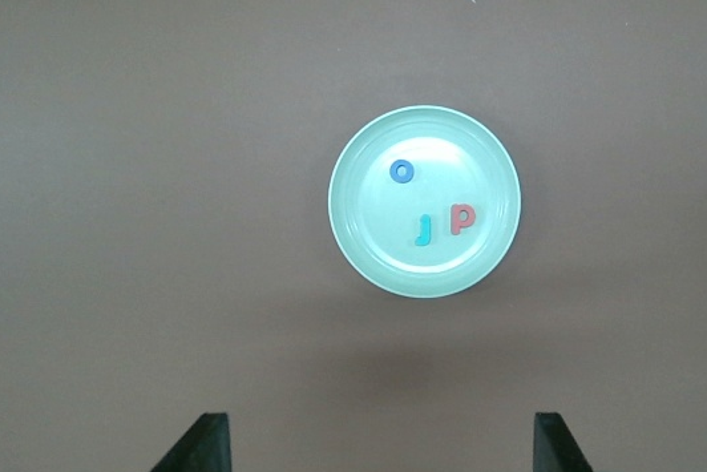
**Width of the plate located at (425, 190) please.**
0.197 metres

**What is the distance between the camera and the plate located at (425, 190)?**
0.548 metres

